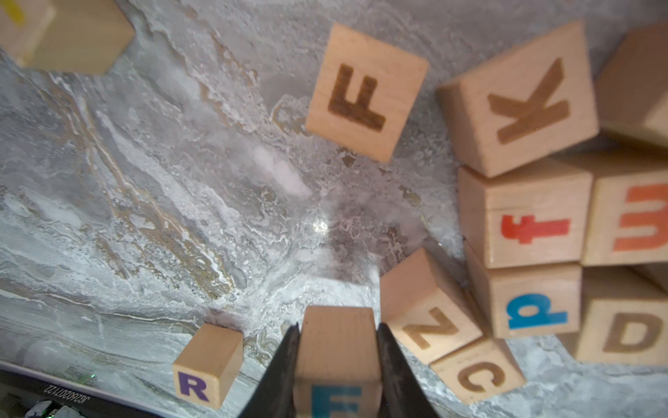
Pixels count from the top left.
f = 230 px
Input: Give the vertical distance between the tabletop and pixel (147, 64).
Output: Its height is 0.0 cm.
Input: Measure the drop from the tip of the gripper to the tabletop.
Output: I'd estimate 3.9 cm.
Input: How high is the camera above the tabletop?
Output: The camera is at 10.7 cm.
